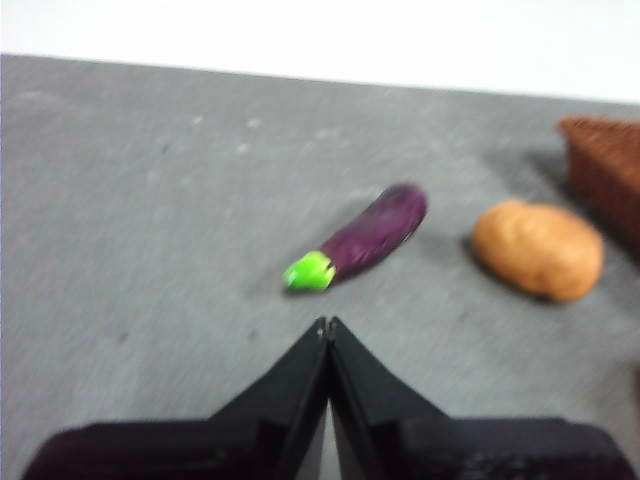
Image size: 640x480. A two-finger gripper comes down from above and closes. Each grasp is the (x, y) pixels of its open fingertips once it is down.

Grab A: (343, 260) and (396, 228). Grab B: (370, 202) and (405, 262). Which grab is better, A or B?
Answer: B

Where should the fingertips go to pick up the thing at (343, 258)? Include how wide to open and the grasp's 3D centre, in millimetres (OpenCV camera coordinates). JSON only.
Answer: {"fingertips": [[336, 224], [409, 264]], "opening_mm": 69, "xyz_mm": [34, 2, 354]}

